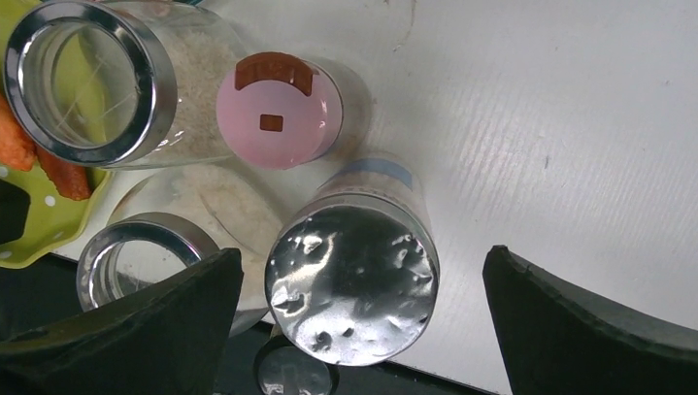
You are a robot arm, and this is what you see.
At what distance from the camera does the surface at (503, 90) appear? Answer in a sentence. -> From the viewpoint of this photo, the surface at (503, 90) is 25.7 cm away.
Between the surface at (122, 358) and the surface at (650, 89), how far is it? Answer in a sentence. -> Going straight from the surface at (650, 89) to the surface at (122, 358) covers 29.7 cm.
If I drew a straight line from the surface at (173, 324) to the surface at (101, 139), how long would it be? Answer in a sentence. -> The surface at (101, 139) lies at a distance from the surface at (173, 324) of about 12.5 cm.
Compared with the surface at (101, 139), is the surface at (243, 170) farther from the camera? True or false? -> True.
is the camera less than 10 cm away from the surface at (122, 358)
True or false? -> True.
